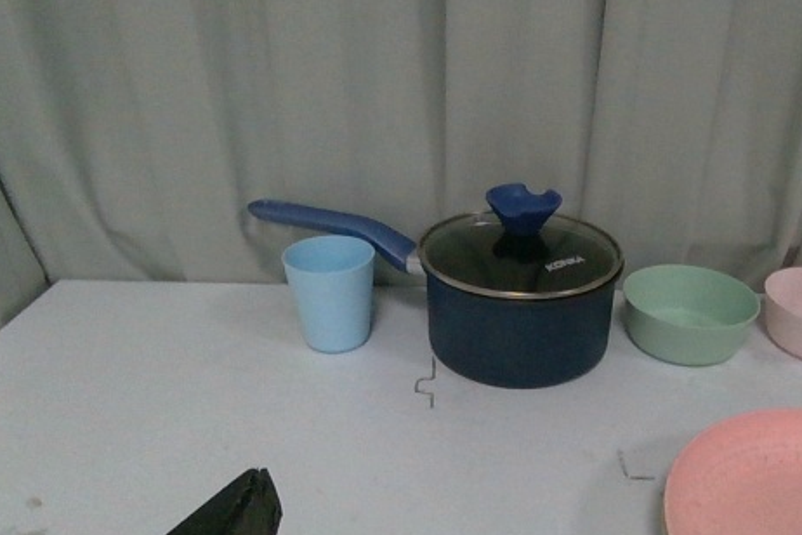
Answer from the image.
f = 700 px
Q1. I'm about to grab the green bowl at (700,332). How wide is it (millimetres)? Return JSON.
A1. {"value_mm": 115}

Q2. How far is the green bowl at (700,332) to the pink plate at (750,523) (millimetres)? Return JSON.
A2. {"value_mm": 187}

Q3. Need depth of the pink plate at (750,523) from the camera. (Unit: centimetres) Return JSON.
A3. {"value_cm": 42}

